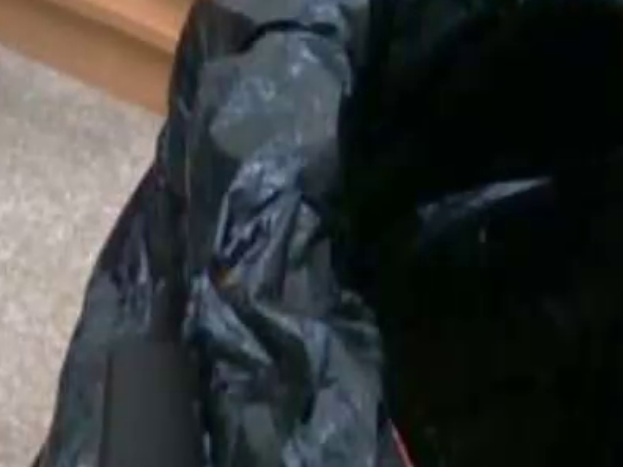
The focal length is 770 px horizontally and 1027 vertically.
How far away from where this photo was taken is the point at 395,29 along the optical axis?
6.54 inches

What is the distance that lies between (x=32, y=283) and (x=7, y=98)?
18.5cm

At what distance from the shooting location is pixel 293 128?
0.427 feet

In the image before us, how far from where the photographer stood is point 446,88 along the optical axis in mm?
189

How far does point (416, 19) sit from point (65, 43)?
0.601 metres

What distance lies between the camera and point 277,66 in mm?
138

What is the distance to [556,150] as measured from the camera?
209 millimetres

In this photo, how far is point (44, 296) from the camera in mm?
535

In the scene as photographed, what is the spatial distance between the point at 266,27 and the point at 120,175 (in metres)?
0.537

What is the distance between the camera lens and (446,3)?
17.7cm

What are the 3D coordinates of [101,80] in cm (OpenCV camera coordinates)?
(-19.9, -11.0, 72.2)

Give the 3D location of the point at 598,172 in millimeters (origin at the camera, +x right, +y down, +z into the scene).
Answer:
(70, -11, 213)

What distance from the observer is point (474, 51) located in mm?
187

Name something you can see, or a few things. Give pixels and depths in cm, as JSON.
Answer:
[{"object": "trash bin", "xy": [595, 159], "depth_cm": 21.1}]
